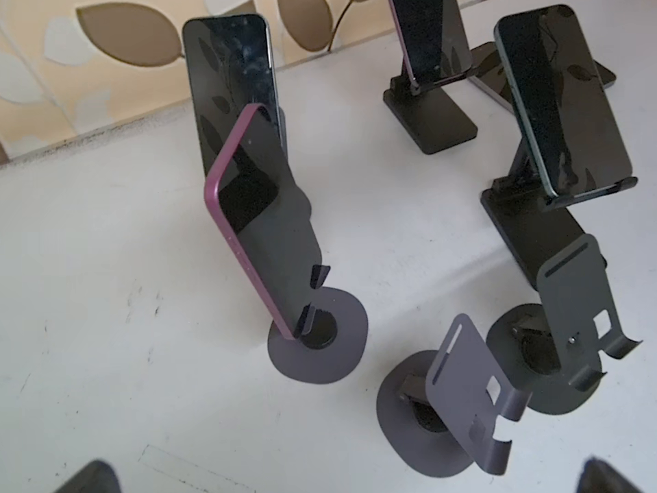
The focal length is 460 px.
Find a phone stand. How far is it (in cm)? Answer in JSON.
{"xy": [440, 404], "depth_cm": 26.7}
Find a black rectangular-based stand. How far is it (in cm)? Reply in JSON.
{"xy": [426, 110], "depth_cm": 54.8}
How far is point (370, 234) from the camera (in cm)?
44.9
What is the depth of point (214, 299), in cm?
41.2
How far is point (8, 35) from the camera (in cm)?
49.1
